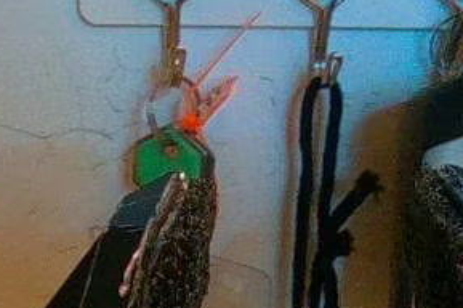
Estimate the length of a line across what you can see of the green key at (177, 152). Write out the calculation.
Physical span ≈ 1.7 cm
Opposite edges: (135, 159), (208, 148)
Span in pixels = √((208 - 135)² + (159 - 148)²) = 74 px
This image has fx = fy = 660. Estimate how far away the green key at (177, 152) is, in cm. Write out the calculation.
Distance from the camera = focal length × physical span / span in pixels = 660 × 1.7 / 74 = 15.2 cm
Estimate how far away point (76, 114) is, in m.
0.146
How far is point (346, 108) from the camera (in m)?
0.150
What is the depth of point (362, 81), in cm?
14.8
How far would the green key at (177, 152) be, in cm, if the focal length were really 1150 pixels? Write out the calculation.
Distance from the camera = focal length × physical span / span in pixels = 1150 × 1.7 / 74 = 26.4 cm
